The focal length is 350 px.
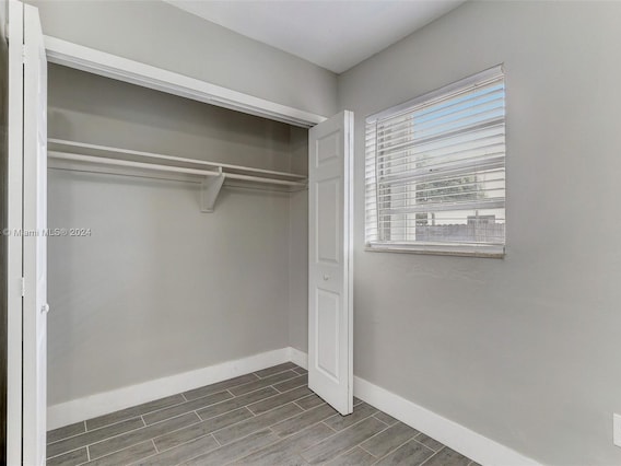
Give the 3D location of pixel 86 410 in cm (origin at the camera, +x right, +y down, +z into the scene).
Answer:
(-149, 118, 226)

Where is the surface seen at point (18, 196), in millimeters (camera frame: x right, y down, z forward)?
(-1020, -127, 1172)

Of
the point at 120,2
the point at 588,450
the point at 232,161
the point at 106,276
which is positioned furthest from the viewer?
the point at 232,161

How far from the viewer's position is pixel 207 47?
2.18 meters

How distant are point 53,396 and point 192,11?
257 centimetres

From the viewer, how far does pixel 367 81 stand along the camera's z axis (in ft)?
8.67

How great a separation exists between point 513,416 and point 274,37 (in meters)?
2.70

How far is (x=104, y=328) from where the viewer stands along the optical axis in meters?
2.37

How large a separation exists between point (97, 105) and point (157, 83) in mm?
671

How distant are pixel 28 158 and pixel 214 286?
1.88 meters

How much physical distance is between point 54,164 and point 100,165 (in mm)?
254

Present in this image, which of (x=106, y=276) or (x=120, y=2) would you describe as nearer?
(x=120, y=2)

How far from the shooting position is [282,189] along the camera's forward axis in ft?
10.9

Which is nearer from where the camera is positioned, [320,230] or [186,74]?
[186,74]

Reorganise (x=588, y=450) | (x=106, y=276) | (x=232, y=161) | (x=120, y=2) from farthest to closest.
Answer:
(x=232, y=161), (x=106, y=276), (x=120, y=2), (x=588, y=450)

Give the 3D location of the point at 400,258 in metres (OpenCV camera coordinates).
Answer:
(0.61, 0.18, 2.37)

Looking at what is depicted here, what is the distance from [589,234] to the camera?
5.11 ft

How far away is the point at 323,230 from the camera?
262 cm

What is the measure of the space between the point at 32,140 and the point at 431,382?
2.38 meters

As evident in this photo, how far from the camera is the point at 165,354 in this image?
264cm

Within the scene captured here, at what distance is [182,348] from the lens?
8.92 ft

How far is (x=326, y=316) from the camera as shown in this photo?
102 inches

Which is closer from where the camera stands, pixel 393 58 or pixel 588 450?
pixel 588 450
